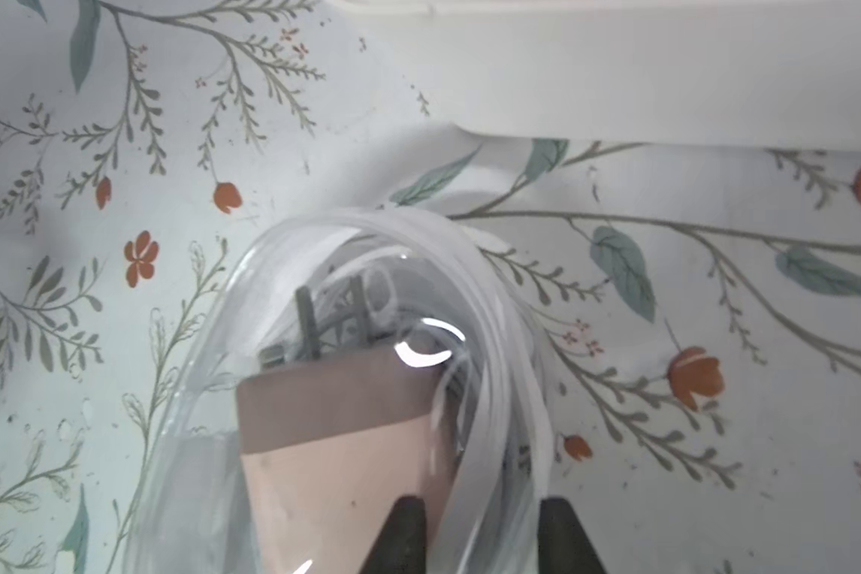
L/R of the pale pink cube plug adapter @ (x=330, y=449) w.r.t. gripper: left
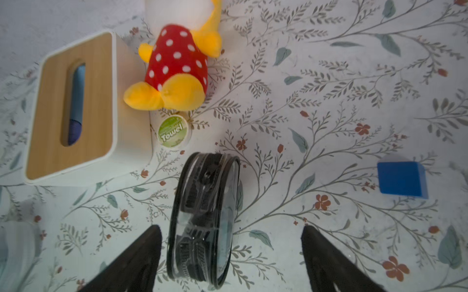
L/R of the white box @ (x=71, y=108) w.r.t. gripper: left
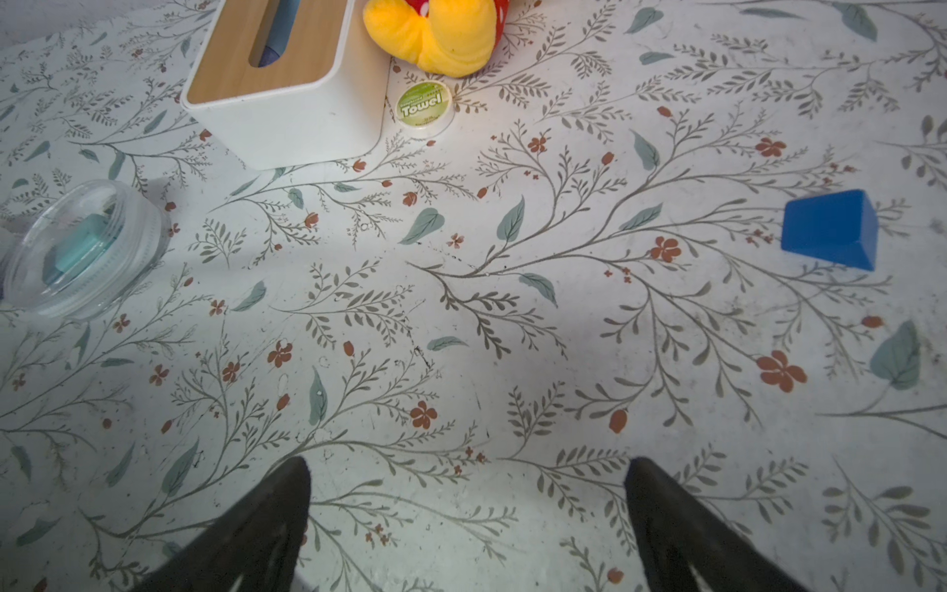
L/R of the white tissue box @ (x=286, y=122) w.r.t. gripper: left
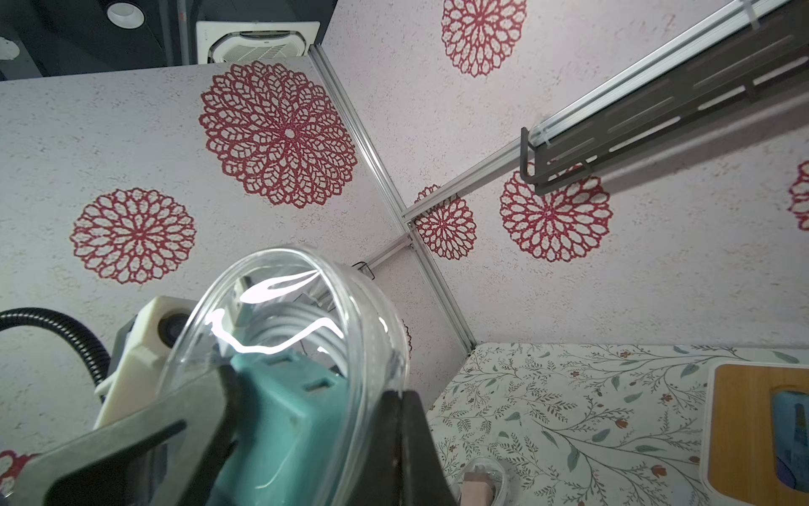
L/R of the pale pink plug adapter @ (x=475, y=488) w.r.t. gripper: right
